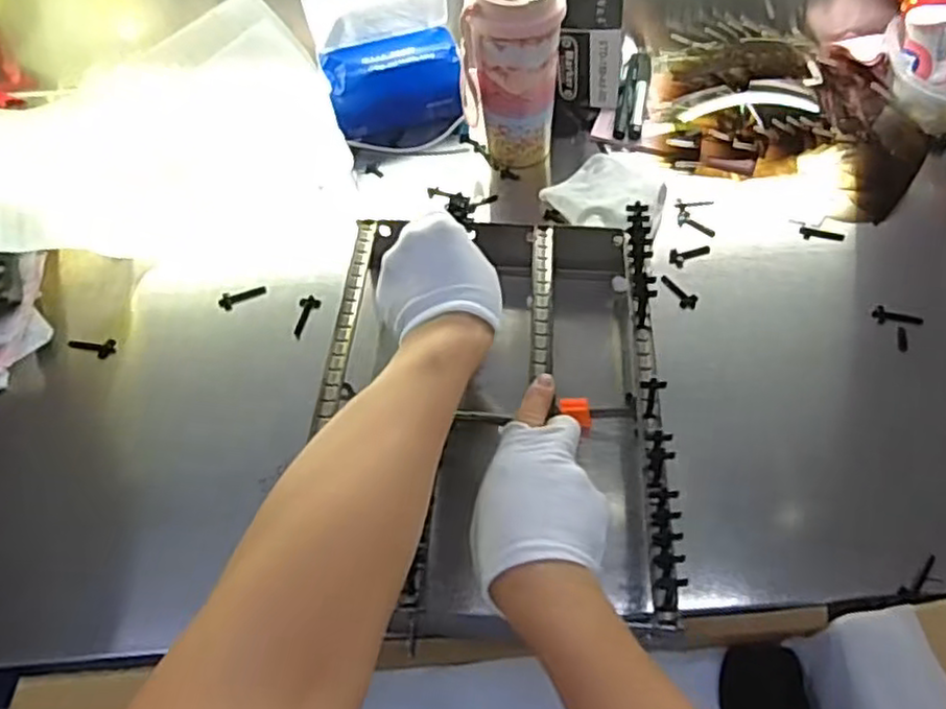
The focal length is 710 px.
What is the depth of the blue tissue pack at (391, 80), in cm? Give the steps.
Endpoints: (331, 102), (460, 74)
Physical size ≈ 14.0 cm
Size in the image = sqrt((460 - 331)^2 + (102 - 74)^2) = 132 px
Distance from the camera = focal length * physical size / size in the image = 710 * 14.0 / 132 = 75.3 cm
